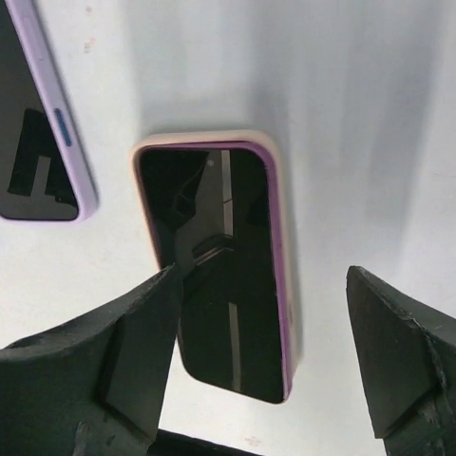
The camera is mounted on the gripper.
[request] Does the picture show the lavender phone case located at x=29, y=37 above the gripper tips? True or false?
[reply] true
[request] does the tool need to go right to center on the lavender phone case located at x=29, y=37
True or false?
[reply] false
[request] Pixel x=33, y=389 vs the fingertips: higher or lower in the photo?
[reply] lower
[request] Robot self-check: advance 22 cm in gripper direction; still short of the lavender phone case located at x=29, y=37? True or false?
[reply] false
